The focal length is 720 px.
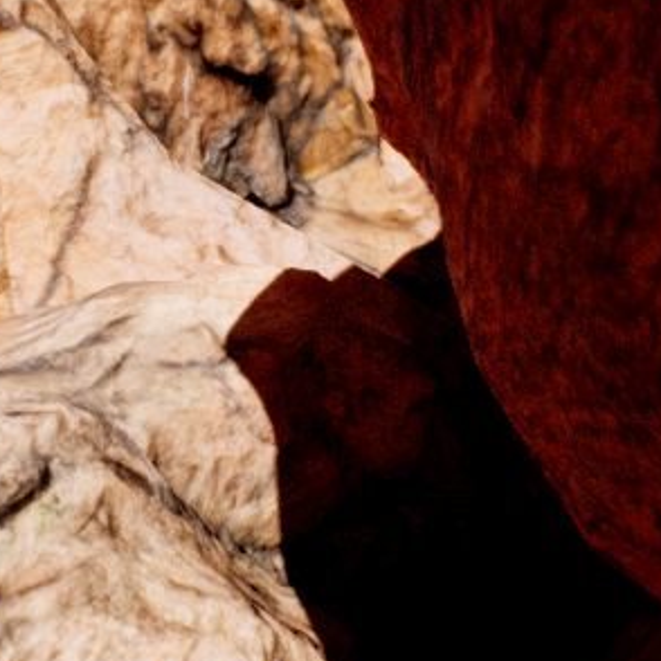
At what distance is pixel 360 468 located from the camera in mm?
10398

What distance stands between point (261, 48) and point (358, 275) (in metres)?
11.1

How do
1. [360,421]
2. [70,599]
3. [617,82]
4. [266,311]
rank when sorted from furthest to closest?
[360,421] > [266,311] > [70,599] > [617,82]

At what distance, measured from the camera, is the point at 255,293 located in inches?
379

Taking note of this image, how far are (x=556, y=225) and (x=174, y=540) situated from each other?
6.60 metres

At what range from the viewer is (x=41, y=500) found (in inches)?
281

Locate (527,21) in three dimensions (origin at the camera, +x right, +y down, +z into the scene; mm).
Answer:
(627, -1017, 2346)

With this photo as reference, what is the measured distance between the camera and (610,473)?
321 centimetres

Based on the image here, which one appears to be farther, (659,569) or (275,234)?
(275,234)

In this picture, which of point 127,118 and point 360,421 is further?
point 127,118

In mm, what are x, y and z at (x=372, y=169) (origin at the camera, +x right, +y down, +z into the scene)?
(1308, -5660, 24780)

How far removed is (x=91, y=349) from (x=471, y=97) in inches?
260

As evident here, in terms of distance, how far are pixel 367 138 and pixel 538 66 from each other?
76.5ft

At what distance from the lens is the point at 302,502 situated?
10.0 metres

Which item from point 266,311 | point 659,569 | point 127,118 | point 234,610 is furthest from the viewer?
point 127,118

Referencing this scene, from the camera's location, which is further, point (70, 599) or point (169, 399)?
point (169, 399)

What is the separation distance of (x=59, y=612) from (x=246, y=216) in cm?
982

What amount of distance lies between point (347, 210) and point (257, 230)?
9597 mm

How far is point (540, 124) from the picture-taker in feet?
8.15

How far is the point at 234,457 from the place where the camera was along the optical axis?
9.18 m

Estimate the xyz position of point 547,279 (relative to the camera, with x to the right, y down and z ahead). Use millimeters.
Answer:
(818, -223, 2973)

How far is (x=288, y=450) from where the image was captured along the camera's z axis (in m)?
9.70

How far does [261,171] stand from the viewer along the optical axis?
76.5ft
